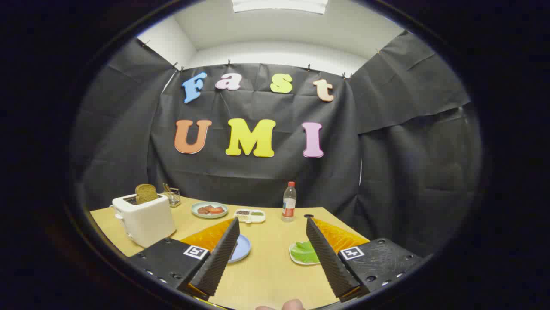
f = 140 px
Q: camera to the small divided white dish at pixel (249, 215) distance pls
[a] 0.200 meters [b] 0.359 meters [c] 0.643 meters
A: c
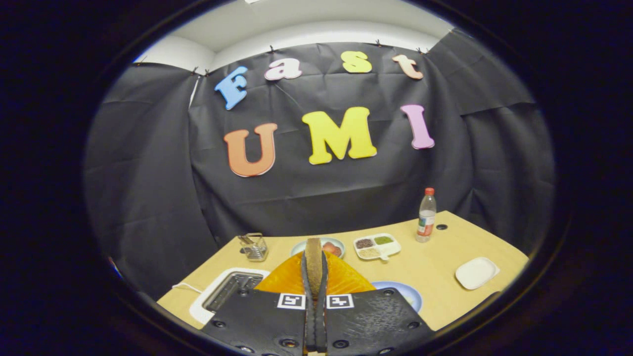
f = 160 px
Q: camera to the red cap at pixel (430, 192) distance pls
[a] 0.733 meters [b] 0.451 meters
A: b
